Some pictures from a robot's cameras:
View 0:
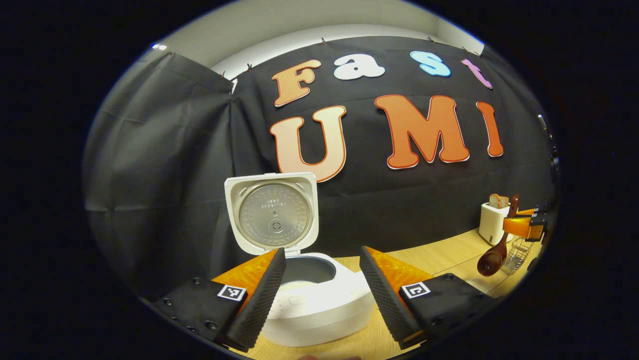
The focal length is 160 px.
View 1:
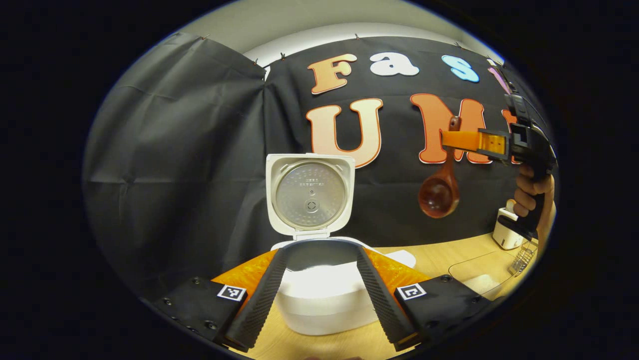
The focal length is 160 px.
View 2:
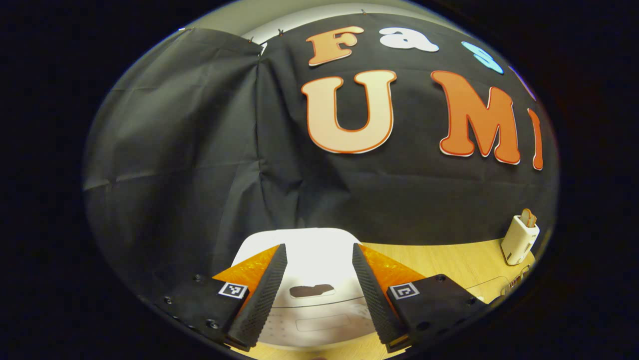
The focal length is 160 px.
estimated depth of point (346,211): 0.299 m
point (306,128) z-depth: 0.330 m
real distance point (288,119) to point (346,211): 0.287 m
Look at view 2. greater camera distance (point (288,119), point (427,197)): point (288,119)
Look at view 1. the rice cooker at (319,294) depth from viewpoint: 0.125 m
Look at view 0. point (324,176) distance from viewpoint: 0.577 m
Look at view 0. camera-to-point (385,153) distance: 0.498 m
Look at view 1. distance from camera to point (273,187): 0.393 m
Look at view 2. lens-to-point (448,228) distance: 0.197 m
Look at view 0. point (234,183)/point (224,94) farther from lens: point (224,94)
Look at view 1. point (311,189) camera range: 0.424 m
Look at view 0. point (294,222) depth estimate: 0.429 m
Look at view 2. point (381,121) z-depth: 0.230 m
